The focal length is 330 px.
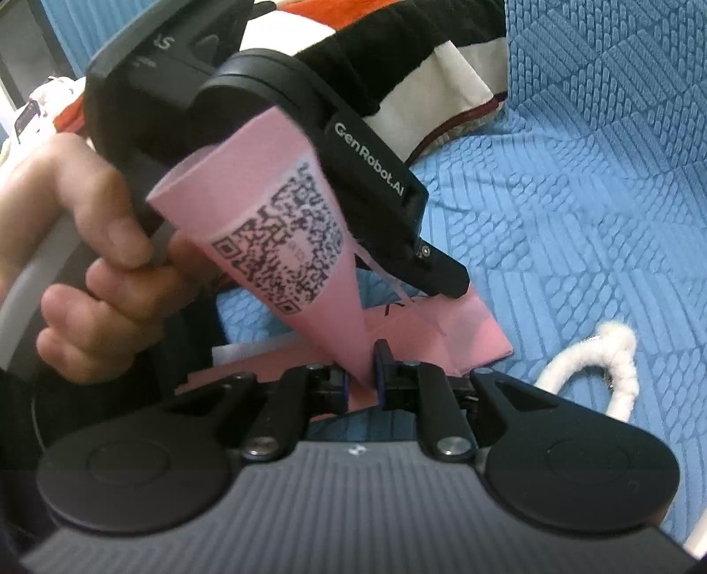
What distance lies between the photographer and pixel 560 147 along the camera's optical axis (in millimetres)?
253

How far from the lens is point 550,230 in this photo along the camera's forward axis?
0.647 ft

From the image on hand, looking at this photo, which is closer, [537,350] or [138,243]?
[138,243]

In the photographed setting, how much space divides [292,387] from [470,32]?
36.4 cm

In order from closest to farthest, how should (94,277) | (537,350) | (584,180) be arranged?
1. (94,277)
2. (537,350)
3. (584,180)

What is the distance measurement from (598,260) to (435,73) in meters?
0.23

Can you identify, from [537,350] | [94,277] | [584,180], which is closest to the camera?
[94,277]

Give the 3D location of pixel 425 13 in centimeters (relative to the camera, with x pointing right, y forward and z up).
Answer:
(6.4, 23.8, 26.3)

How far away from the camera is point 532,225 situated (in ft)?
0.67

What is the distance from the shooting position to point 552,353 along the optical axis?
5.86 inches

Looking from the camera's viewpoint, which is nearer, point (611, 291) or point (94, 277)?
point (94, 277)

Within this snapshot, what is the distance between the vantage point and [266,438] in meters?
0.06

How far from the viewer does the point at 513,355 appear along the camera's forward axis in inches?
6.21

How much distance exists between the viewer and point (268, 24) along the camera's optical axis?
229 millimetres

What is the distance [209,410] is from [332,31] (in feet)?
0.94

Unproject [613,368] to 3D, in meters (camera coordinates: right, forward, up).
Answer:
(0.125, 0.123, -0.042)

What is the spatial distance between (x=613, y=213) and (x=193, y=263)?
267 millimetres

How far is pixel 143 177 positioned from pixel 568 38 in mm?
332

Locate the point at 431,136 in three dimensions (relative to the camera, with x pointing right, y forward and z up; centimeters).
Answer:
(7.0, 29.5, 14.2)

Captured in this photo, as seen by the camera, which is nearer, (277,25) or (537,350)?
(537,350)

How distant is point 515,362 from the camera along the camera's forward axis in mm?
155

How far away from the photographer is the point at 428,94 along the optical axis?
0.902ft

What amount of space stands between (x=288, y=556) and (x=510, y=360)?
0.500 feet
